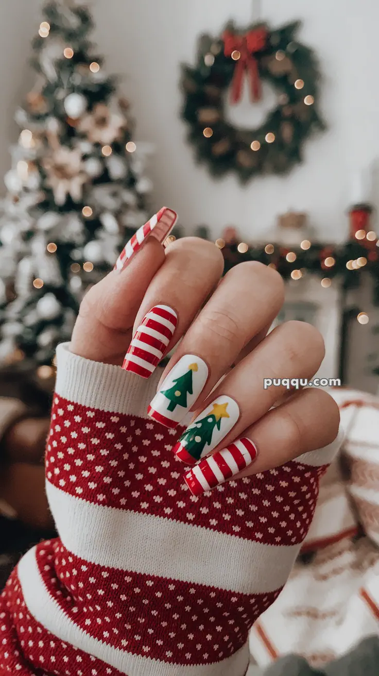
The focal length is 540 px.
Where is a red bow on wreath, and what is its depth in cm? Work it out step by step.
Pixel: (245, 60)
Endpoints: (246, 33), (251, 100)
Size in pixels = √((251 - 246)² + (100 - 33)²) = 67 px
Actual size ≈ 23.5 cm
Depth = focal length × actual size / size in pixels = 540 × 23.5 / 67 = 189.4 cm
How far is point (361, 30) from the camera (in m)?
1.84
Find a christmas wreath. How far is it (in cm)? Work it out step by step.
Pixel: (229, 75)
Endpoints: (239, 177), (266, 26)
Size in pixels = √((266 - 239)² + (177 - 26)²) = 153 px
Actual size ≈ 55.1 cm
Depth = focal length × actual size / size in pixels = 540 × 55.1 / 153 = 194.5 cm
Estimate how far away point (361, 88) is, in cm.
188.0
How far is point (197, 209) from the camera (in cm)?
216.8
